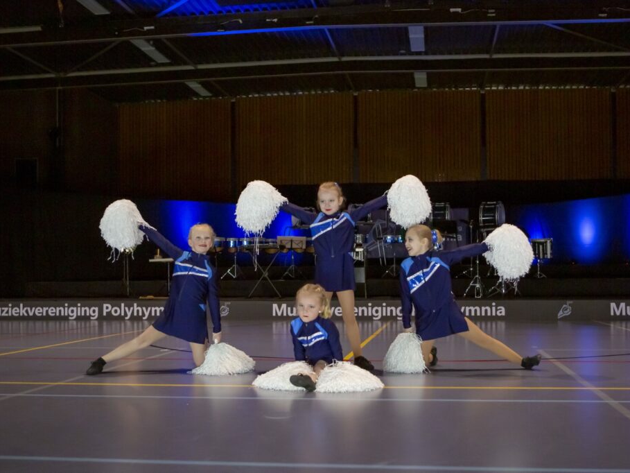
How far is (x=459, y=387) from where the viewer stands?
3516mm

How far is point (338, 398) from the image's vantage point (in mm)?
3191

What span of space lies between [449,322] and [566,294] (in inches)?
274

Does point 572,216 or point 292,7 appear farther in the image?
point 572,216

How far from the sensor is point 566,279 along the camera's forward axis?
409 inches

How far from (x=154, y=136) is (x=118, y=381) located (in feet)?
44.3

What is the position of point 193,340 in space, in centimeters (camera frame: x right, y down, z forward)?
(-76, 65, 422)

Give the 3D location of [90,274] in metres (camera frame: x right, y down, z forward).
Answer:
(-4.26, 0.72, 12.81)

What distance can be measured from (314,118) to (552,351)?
11.7m

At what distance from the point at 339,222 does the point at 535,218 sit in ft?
37.1

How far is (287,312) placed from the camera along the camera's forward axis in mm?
9161

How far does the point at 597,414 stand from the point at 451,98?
45.1 ft

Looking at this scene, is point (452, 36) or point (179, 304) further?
point (452, 36)

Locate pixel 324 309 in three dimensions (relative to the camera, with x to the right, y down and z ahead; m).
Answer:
(0.05, 0.41, 3.78)

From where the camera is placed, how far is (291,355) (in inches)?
198

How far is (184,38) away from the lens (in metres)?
12.5

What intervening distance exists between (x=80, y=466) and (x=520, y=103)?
592 inches

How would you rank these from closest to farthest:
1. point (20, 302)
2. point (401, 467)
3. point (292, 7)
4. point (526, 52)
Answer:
point (401, 467)
point (20, 302)
point (292, 7)
point (526, 52)

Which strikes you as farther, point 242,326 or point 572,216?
point 572,216

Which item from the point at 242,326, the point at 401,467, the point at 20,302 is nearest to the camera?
the point at 401,467

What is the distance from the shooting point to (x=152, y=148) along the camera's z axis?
16.5 meters

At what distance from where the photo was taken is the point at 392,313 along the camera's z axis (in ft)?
29.5

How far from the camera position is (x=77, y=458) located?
2.14 metres
